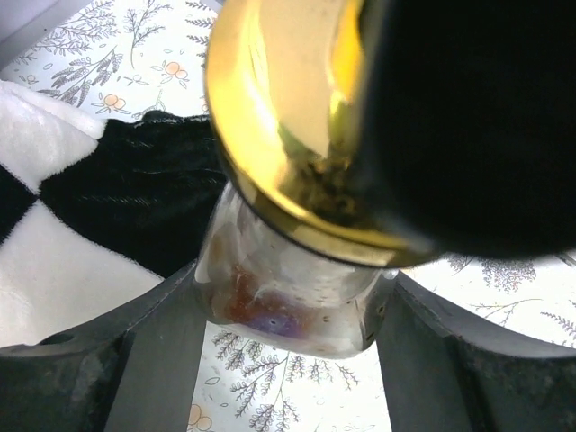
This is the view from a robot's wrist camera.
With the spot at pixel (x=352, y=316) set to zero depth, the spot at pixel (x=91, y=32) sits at 22.2 cm.
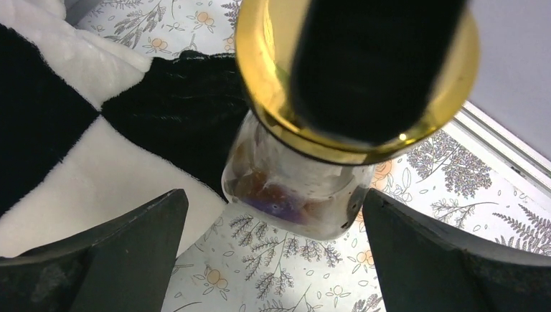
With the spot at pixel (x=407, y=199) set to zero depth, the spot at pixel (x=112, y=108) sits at -8.8 cm.
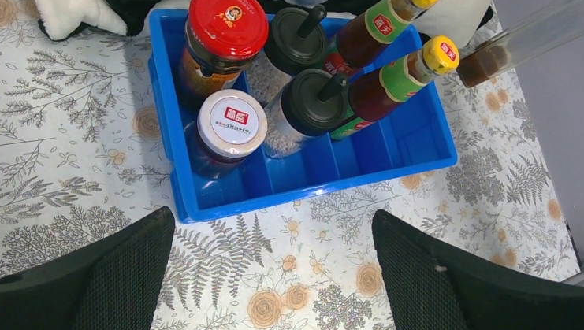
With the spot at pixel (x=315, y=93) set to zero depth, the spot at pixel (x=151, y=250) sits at -20.3 cm.
